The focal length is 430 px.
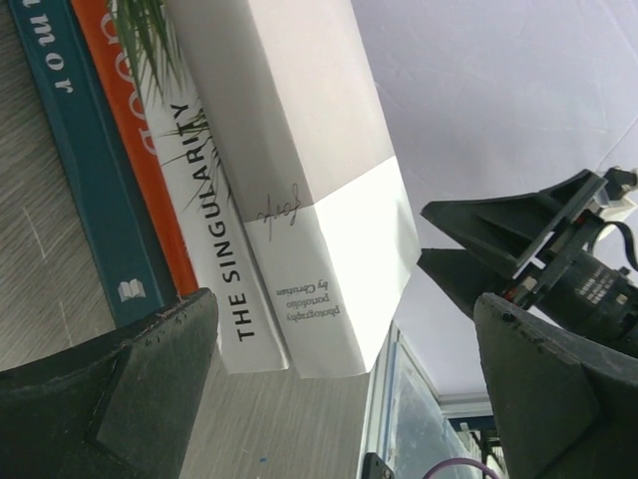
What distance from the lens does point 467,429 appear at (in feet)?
2.695

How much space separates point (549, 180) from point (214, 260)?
38.3 cm

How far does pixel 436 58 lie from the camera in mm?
390

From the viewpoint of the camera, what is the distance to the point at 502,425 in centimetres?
11.4

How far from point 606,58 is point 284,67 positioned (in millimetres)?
329

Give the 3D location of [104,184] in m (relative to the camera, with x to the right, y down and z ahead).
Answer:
(-0.119, -0.031, 0.248)

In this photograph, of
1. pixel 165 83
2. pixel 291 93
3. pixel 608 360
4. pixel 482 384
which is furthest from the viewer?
pixel 482 384

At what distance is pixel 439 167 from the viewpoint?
1.527 ft

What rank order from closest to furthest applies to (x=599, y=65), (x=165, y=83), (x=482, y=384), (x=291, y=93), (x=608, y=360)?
(x=608, y=360)
(x=291, y=93)
(x=165, y=83)
(x=599, y=65)
(x=482, y=384)

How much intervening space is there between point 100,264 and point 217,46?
0.148 m

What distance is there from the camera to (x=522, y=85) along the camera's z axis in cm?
39.0

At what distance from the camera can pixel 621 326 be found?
10.62 inches

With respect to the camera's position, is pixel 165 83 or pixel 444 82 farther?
pixel 444 82

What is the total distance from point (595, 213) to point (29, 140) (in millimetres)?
356

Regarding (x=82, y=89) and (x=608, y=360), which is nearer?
(x=608, y=360)

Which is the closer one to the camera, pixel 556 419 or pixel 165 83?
pixel 556 419

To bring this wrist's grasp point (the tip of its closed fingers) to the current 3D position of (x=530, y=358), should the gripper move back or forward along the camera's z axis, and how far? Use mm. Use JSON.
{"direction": "back", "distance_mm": 53}

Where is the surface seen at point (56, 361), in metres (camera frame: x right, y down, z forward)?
(-0.051, 0.024, 0.086)

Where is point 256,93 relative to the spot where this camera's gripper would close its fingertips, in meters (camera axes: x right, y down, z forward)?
(-0.034, -0.080, 0.034)

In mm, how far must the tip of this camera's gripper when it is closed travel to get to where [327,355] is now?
77

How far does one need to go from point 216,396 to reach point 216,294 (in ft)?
0.390

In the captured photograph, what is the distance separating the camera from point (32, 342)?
0.723ft

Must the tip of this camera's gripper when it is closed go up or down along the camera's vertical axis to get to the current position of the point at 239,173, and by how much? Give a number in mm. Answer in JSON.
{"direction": "up", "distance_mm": 49}

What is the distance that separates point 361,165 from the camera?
25.8cm

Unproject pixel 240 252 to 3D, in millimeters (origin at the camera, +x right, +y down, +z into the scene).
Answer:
(-39, 7, 221)

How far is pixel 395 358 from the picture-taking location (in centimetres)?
62.8
